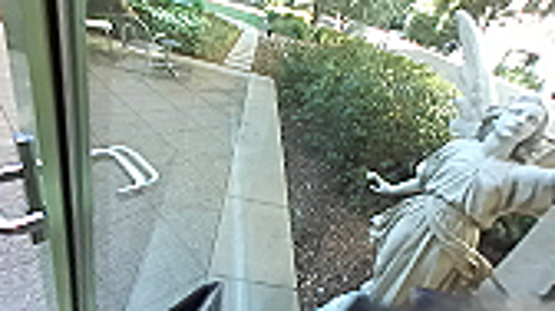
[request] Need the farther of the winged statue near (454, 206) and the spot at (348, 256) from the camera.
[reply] the spot at (348, 256)
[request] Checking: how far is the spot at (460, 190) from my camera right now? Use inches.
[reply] 37.4 in
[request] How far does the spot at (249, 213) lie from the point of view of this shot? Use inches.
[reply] 68.8 in
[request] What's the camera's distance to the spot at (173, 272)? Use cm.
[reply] 118.4 cm
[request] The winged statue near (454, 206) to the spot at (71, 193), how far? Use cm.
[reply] 103.5 cm
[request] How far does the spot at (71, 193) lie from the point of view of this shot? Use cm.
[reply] 48.4 cm
